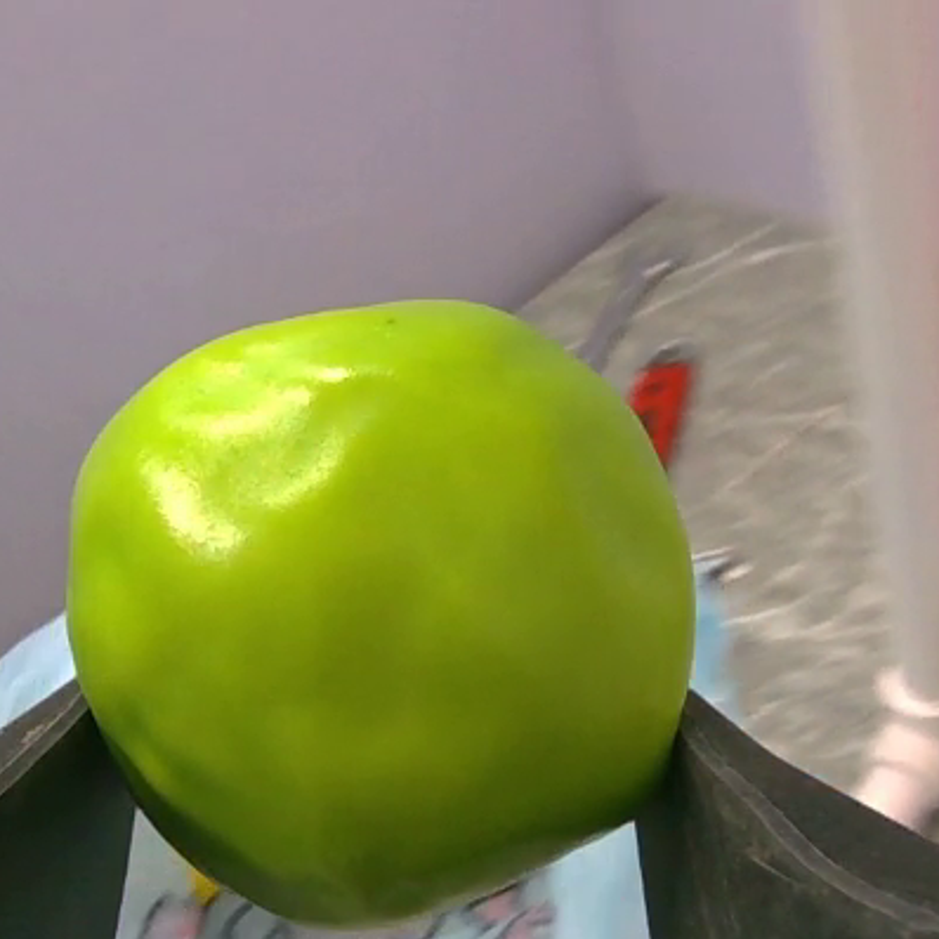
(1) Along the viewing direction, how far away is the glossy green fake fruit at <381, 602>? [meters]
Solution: 0.098 meters
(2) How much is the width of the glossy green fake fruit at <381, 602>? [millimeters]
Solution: 69 millimeters
